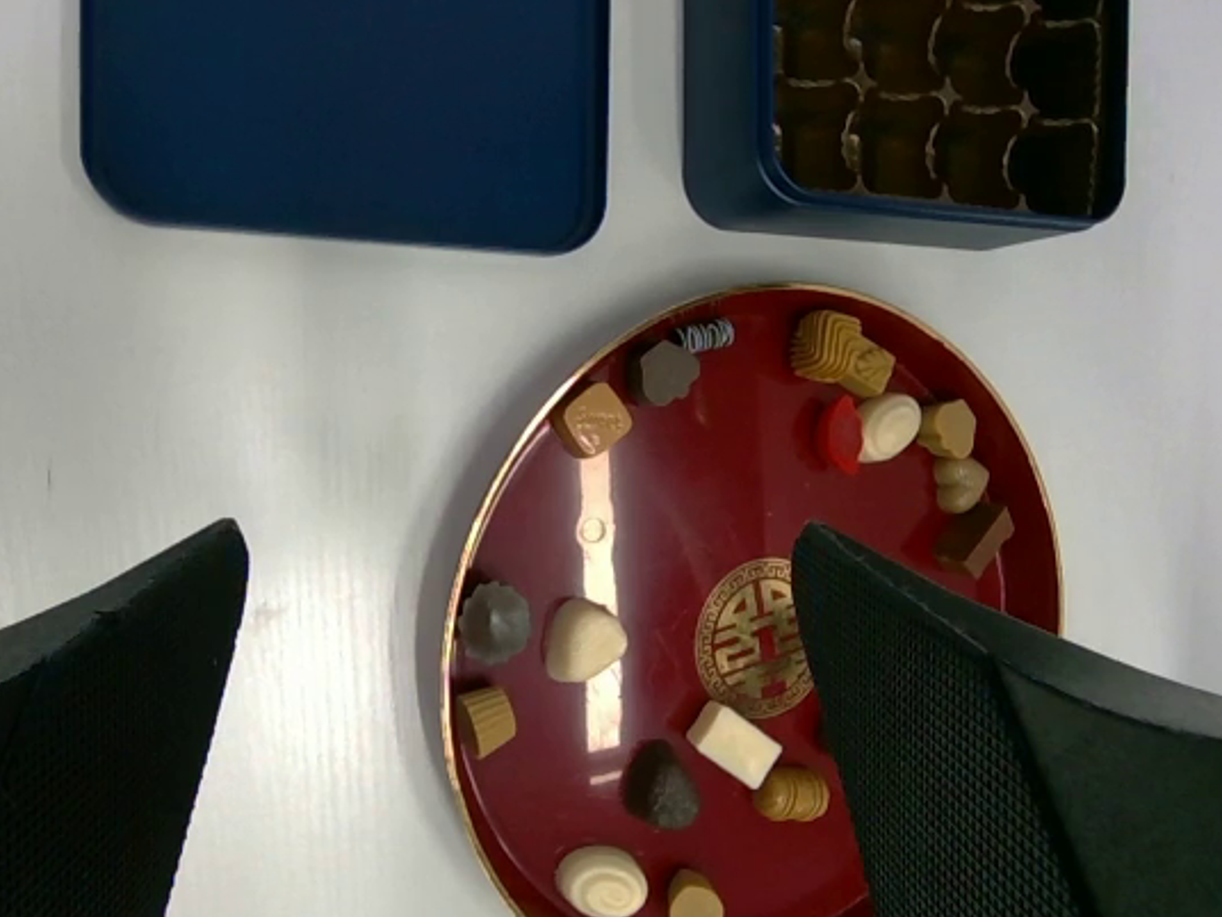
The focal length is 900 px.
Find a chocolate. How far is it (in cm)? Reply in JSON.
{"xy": [582, 642], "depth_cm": 34.4}
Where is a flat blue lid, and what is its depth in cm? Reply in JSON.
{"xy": [347, 58], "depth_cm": 32.5}
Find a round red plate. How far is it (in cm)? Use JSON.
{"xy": [719, 505], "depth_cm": 37.9}
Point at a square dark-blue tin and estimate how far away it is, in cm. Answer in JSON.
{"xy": [723, 92], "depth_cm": 34.3}
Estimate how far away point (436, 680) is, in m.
0.342
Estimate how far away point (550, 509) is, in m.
0.352
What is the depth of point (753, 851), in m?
0.390
